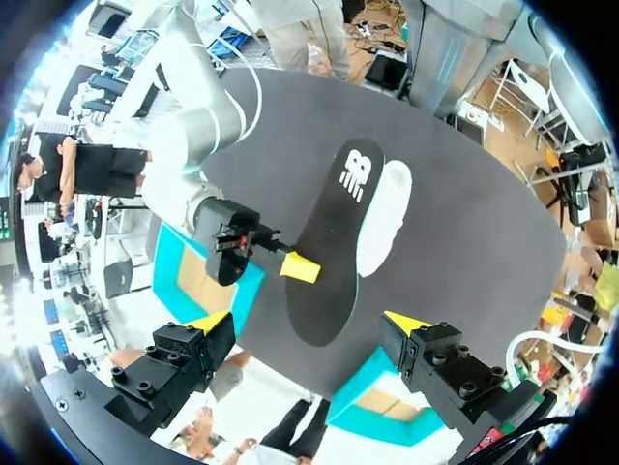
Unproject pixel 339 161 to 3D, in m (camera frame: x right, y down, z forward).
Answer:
(0.037, -0.088, 0.224)

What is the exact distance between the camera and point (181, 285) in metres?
0.718

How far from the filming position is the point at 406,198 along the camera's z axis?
40.7 centimetres

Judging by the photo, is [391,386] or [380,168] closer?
[380,168]

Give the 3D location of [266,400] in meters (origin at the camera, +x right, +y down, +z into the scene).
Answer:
(-0.437, 1.722, 1.623)

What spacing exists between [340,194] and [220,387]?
47.38 inches

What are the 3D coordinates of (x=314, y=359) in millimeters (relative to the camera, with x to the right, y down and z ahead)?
(22, 395, 577)

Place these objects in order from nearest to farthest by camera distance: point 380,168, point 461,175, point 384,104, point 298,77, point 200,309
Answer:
point 380,168 < point 461,175 < point 384,104 < point 298,77 < point 200,309

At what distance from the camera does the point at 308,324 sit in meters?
0.237

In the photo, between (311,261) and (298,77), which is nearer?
(311,261)

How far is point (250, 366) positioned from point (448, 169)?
209.1cm

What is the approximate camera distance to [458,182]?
431mm

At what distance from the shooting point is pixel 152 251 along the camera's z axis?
2.587 feet

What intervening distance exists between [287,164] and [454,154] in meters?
0.484

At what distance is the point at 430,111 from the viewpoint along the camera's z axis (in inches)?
28.63

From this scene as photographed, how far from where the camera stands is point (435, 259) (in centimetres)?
46.5

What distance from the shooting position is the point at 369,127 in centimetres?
49.1

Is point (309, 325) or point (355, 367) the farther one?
point (355, 367)

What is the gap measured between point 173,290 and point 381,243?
781mm

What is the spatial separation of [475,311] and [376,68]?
1.260 m

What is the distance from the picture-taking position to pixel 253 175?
1.959 feet

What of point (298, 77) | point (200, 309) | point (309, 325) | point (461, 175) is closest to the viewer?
point (309, 325)

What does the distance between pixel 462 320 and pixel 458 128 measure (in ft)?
3.010
